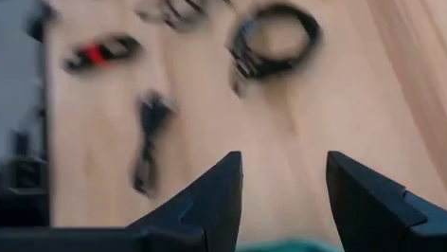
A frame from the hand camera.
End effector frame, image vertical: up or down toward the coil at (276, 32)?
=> up
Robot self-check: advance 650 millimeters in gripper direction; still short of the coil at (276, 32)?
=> no
